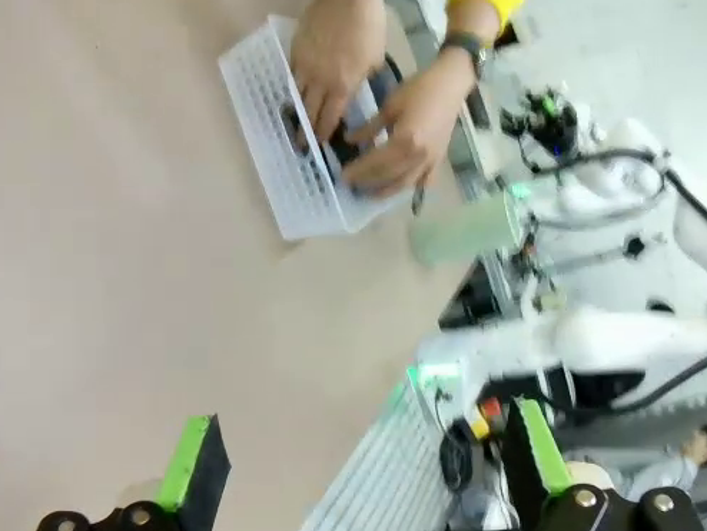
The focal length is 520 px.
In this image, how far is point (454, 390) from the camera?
3.474 ft

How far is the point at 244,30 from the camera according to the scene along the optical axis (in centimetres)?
51.9

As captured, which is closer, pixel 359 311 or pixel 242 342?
pixel 242 342

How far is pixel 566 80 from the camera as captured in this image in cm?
277.5

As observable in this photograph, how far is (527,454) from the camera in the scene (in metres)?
0.114

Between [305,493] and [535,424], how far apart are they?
14.58 inches

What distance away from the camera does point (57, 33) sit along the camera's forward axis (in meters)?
0.303

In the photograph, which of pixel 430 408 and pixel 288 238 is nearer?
pixel 288 238

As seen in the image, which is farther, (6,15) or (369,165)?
(369,165)

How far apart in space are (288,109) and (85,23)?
192mm

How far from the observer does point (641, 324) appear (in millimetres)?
860

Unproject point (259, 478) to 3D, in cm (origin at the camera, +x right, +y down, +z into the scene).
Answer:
(-7.4, 17.3, 39.3)

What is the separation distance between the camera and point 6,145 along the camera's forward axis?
25.8 centimetres

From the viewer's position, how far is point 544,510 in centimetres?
9.8

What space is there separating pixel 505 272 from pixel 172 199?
1.697 meters

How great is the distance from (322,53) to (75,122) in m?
0.220

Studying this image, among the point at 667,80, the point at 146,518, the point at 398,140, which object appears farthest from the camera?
the point at 667,80

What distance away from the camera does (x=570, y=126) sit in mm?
942

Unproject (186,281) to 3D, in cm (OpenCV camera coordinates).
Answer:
(-12.4, 1.2, 37.5)

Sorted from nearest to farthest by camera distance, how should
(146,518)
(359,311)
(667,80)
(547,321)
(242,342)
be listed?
(146,518)
(242,342)
(359,311)
(547,321)
(667,80)

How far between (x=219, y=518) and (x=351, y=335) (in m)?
0.272

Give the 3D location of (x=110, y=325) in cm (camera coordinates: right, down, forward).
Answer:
(-15.4, 3.9, 30.5)

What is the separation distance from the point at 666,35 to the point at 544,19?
0.758 metres
